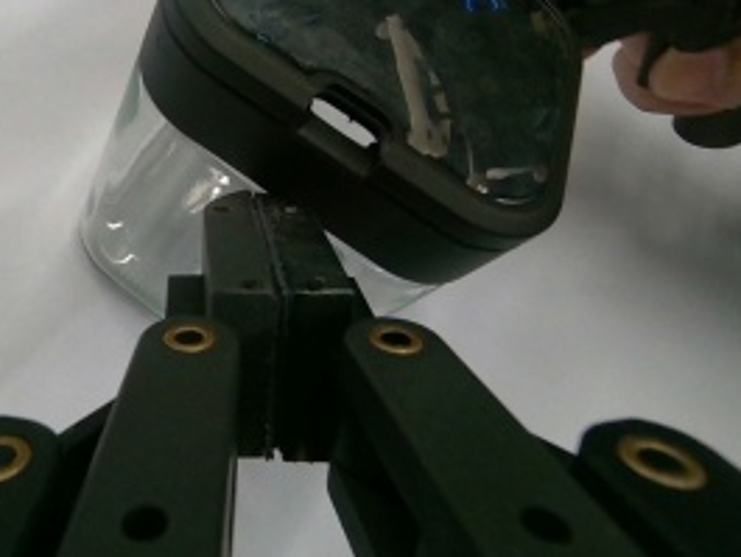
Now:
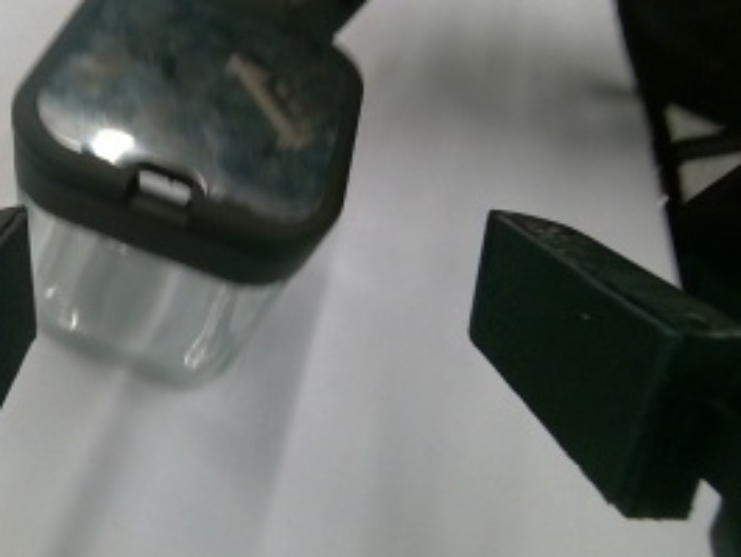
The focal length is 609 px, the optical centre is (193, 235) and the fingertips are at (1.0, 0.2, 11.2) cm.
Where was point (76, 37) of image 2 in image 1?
out of view
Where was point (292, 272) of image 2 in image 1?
[455, 278]
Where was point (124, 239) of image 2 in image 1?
[254, 178]
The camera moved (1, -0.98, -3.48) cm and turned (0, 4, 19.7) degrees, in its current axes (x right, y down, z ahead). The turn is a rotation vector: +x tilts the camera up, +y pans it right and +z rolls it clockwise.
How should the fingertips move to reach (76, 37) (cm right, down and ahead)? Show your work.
Same point in image 1: out of view, so can't triangulate
Depth by eye ≈ 14.3 cm
Right of the camera = (x - centre x) * depth / focal length = (76 - 193) * 14.3 / 609 = -2.7 cm
Down from the camera = (y - centre y) * depth / focal length = (37 - 235) * 14.3 / 609 = -4.6 cm
From the fingertips = (right, down, depth) - fingertips = (-2.7, -4.6, 14.3) - (1.0, 0.2, 11.2) = (-3.7, -4.8, 3.1) cm
If I closed now, would that point be between the fingertips? no
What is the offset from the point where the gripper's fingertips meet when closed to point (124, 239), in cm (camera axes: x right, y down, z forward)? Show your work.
Same point in image 1: (254, 178)
Lens distortion: small
Corrected for the turn = (254, 178) rotated by (0, -4, -19.7) degrees = (189, 168)
Shift in y = 168 - 239 = -71 px
Pixels from centre = 168 - 235 = -67 px
Depth = (focal length * move down - pixels from centre * move ahead) / shift = (609 * (-0.98) - (-67) * (-3.48)) / (-71) = (-596.82 - 233.16) / (-71) = -829.98 / (-71) = 11.7 cm
Right of the camera = (x - centre x) * depth / focal length = (124 - 193) * 11.7 / 609 = -1.3 cm
Down from the camera = (y - centre y) * depth / focal length = (239 - 235) * 11.7 / 609 = 0.1 cm
From the fingertips = (right, down, depth) - fingertips = (-1.3, 0.1, 11.7) - (1.0, 0.2, 11.2) = (-2.3, -0.1, 0.5) cm
If I closed now, would that point be between the fingertips? maybe
